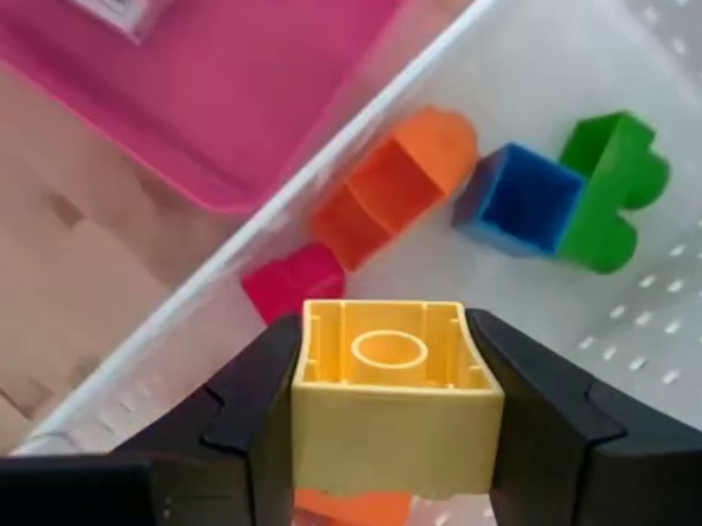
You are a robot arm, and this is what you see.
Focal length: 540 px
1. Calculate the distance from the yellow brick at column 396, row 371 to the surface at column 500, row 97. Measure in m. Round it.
0.20 meters
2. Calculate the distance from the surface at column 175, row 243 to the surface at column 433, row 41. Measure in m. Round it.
0.15 meters
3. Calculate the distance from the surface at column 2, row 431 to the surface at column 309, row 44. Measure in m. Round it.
0.23 meters
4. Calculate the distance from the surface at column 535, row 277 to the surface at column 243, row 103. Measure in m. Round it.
0.16 meters
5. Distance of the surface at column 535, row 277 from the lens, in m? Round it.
0.26 meters
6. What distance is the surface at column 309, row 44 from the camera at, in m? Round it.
0.25 meters
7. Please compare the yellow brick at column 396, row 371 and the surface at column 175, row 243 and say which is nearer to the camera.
the yellow brick at column 396, row 371
